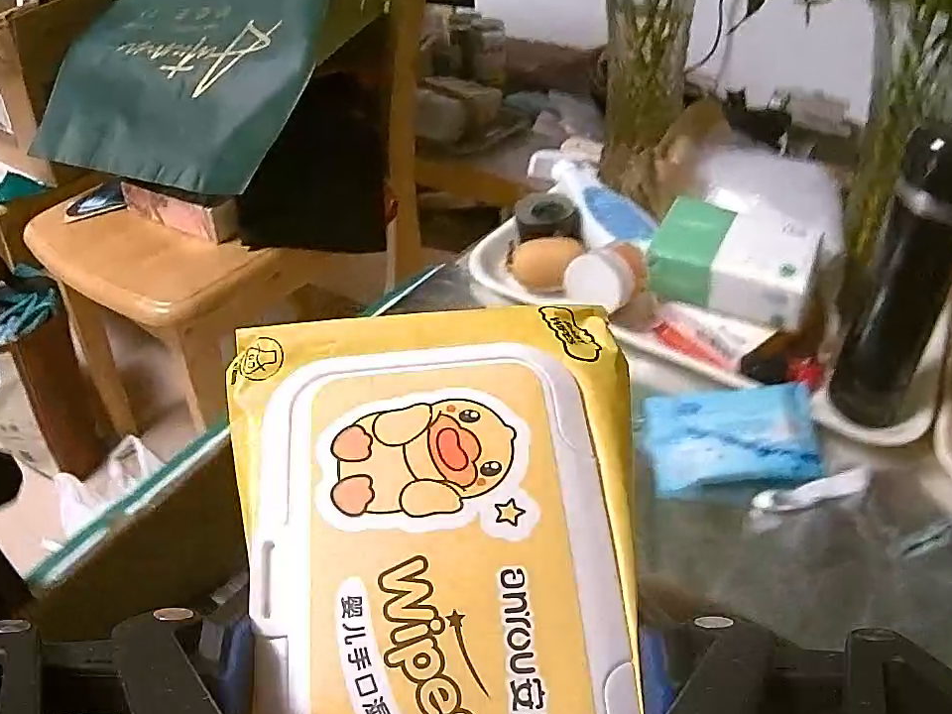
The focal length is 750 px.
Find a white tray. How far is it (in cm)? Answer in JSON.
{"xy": [485, 262], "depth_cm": 67.5}
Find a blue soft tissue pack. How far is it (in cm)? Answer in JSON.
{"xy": [716, 436], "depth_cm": 49.7}
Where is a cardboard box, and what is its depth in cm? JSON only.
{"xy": [6, 52], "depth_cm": 83.6}
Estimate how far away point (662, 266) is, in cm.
56.3
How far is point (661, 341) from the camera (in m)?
0.59
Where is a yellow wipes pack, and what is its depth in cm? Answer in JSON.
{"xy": [435, 499], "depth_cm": 11.7}
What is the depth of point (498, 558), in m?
0.11
